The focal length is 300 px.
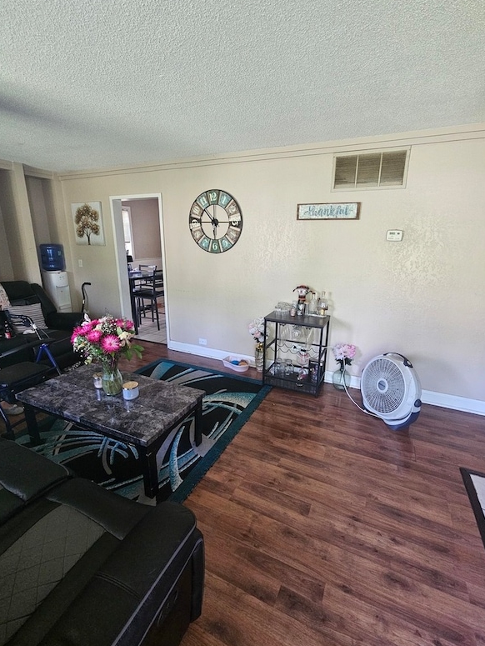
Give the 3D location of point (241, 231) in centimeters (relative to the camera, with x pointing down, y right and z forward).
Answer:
(-109, -1, 348)

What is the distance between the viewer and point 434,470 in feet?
6.95

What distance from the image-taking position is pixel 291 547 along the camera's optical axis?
161cm

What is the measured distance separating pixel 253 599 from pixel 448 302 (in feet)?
8.89

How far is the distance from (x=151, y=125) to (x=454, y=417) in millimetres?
3736

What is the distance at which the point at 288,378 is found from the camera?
326cm

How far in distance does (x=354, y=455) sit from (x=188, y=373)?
6.61 feet

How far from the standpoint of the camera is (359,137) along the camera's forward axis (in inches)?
105

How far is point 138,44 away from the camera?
4.56 feet

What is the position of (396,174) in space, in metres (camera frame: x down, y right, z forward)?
(-1.37, 1.41, 2.66)

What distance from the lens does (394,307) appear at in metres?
2.93

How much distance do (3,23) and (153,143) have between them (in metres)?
1.79

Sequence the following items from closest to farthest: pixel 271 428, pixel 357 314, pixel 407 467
pixel 407 467
pixel 271 428
pixel 357 314

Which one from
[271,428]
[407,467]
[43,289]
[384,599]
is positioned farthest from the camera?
[43,289]

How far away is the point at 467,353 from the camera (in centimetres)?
274

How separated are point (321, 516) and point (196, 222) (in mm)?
3278

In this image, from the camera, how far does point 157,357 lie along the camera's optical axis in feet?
13.3

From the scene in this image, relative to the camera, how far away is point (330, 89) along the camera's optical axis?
1.79 metres

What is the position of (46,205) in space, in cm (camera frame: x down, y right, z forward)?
(-186, -308, 471)

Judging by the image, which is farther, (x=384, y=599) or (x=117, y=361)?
(x=117, y=361)

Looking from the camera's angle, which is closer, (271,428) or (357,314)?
(271,428)

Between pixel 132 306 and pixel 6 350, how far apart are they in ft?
6.74

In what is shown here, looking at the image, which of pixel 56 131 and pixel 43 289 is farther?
pixel 43 289
